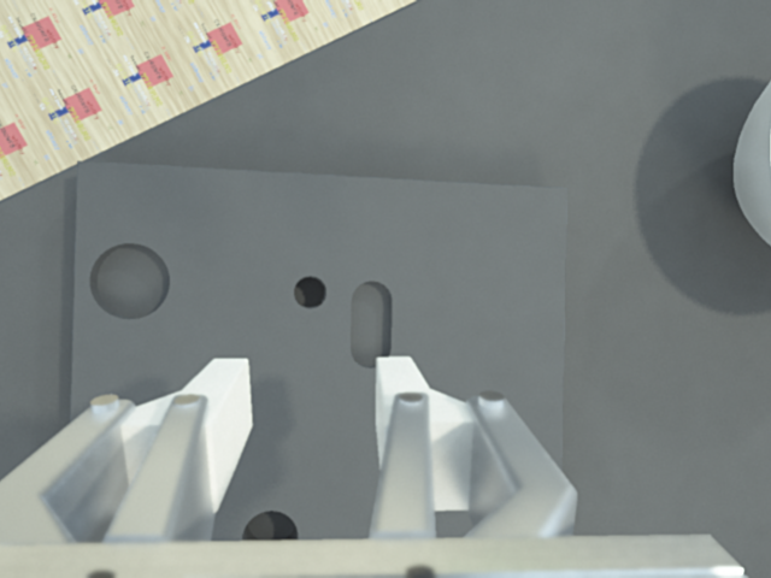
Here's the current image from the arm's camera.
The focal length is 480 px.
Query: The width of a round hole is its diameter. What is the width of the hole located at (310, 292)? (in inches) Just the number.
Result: 0.5
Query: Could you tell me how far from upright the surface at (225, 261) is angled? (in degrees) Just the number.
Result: 90
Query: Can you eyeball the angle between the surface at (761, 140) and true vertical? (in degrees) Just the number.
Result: 11
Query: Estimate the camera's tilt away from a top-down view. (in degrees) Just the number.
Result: 10
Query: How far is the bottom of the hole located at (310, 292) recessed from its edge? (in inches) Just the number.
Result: 0.5
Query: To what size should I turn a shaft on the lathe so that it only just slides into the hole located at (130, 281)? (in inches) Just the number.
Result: 1.0
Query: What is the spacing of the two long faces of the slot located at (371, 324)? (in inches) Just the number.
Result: 0.6
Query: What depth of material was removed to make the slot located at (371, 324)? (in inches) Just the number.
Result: 0.2
